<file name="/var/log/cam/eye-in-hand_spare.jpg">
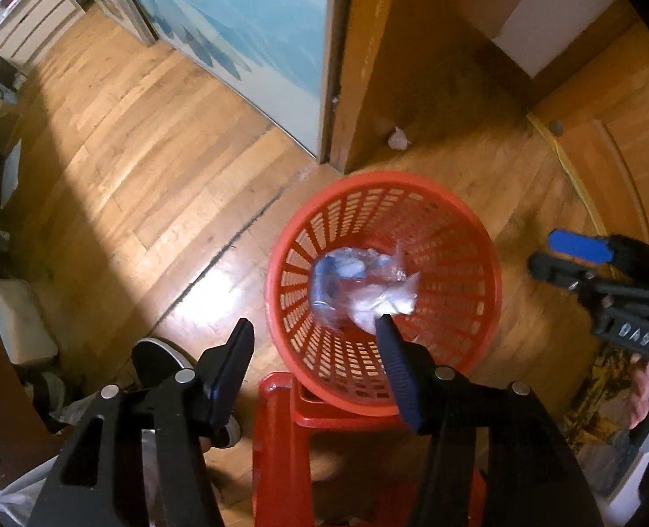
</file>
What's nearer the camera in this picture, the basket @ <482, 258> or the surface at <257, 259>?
The basket @ <482, 258>
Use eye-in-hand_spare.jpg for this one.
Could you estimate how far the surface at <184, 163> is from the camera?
48.9 cm
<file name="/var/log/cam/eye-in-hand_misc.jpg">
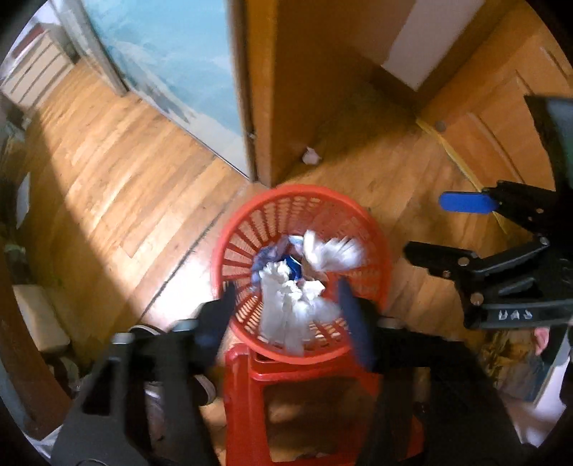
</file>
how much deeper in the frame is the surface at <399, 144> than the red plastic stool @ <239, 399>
34.2 cm
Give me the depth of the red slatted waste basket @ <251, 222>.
33.9 cm
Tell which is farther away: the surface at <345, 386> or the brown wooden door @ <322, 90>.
The surface at <345, 386>
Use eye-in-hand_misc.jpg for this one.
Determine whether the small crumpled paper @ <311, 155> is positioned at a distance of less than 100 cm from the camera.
Yes
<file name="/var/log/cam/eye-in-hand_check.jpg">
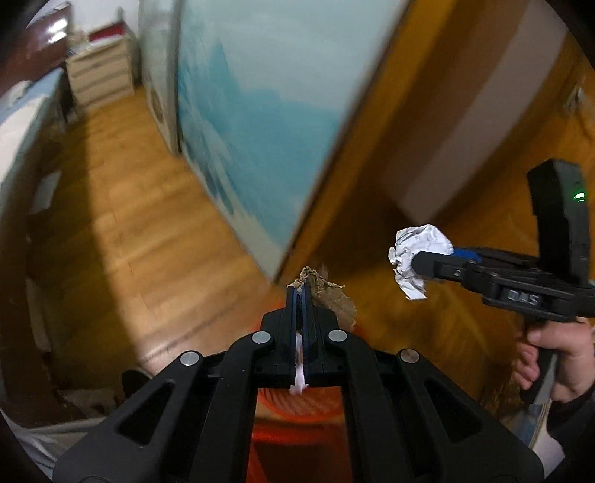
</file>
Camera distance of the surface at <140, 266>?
59.9 cm
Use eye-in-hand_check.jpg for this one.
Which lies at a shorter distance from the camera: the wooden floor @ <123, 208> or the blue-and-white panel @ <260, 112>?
The blue-and-white panel
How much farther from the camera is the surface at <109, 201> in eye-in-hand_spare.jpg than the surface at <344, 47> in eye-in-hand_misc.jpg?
20.8 cm
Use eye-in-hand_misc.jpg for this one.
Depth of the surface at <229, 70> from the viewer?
20.7 cm
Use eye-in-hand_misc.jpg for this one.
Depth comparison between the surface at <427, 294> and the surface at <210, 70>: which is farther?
The surface at <427, 294>
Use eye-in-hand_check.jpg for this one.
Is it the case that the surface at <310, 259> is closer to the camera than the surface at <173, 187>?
Yes
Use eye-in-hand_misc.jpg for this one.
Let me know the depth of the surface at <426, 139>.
64.4 cm
